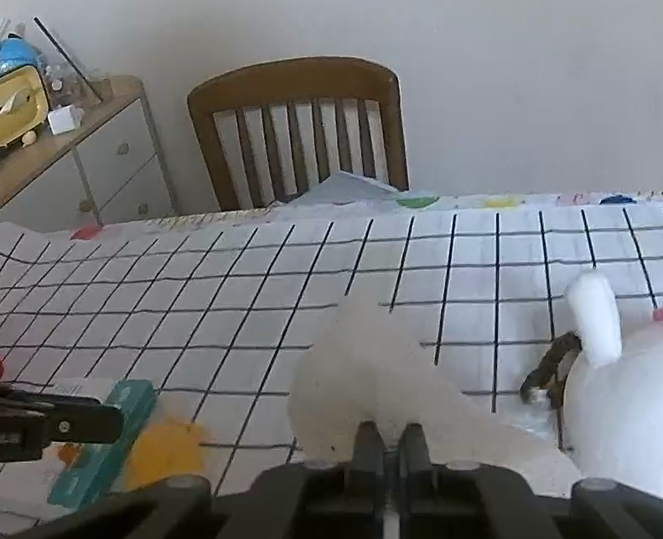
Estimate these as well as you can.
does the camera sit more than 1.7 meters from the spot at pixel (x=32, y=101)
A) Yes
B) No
B
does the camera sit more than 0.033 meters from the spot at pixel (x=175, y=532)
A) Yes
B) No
A
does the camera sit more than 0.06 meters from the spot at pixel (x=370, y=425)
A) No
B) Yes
B
